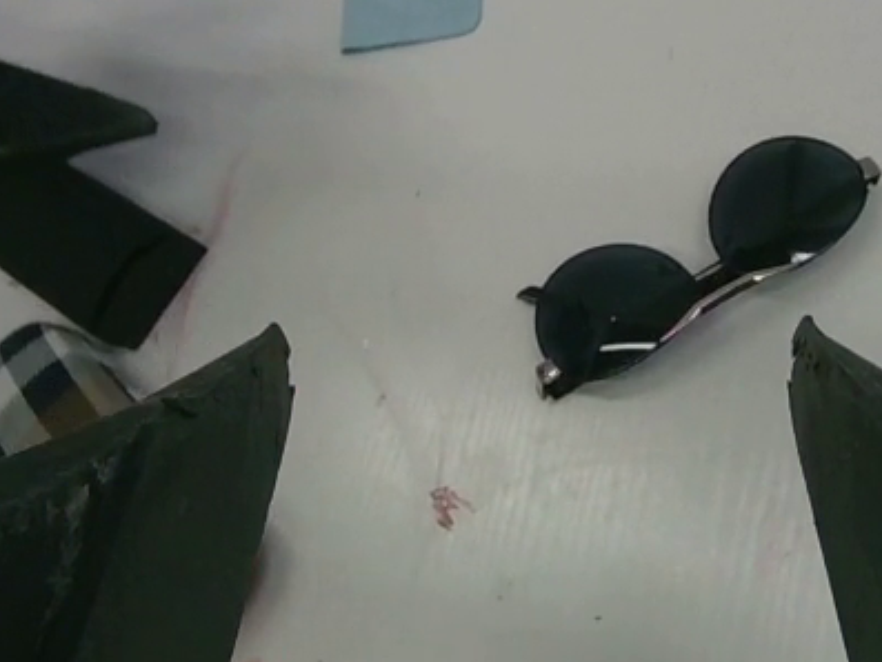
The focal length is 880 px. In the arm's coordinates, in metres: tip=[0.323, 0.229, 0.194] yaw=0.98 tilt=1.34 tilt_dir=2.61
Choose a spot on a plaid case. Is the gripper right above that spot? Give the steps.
Plaid case: pixel (45, 383)
Going straight down, the gripper lands at: (671, 519)
Gap right in the picture ≈ -0.234 m
Gap up in the picture ≈ 0.053 m
Picture right, in the arm's axes = (cos(yaw), sin(yaw)) = (cos(0.98), sin(0.98)) = (0.557, 0.830)
Picture up, in the arm's axes = (-sin(yaw), cos(yaw)) = (-0.830, 0.557)
Move = gap right × picture right + gap up × picture up = -0.234 × (0.557, 0.830) + 0.053 × (-0.830, 0.557) = (-0.174, -0.165) m
New position = tip + move = (0.323, 0.229) + (-0.174, -0.165) = (0.149, 0.064) m
Distance to move = √((-0.174)² + (-0.165)²) = 0.240 m
Lined up (within 0.02 m)? 0.240 ≥ 0.02, so no
